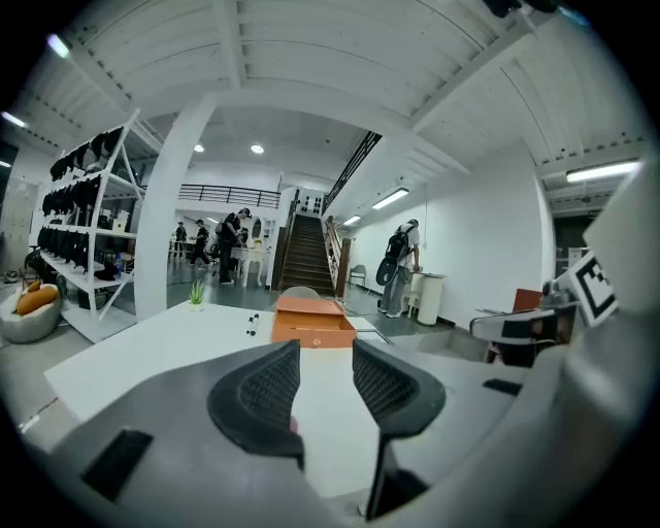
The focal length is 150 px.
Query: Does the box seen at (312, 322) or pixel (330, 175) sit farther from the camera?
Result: Pixel (330, 175)
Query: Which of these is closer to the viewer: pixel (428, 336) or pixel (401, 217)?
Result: Pixel (428, 336)
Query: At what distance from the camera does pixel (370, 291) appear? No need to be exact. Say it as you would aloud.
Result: Fifteen feet
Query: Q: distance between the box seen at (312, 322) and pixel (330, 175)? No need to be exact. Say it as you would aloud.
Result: Twenty-six feet
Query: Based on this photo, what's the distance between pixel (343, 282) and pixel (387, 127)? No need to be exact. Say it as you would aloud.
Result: Nine feet
